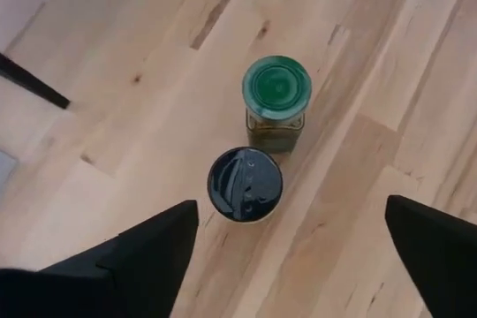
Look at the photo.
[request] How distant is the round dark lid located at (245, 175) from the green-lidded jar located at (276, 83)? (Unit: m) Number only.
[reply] 0.063
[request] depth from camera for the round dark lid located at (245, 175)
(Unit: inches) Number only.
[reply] 6.6
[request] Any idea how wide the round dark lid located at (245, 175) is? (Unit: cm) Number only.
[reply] 4.3
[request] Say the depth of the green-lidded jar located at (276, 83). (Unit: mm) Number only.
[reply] 183
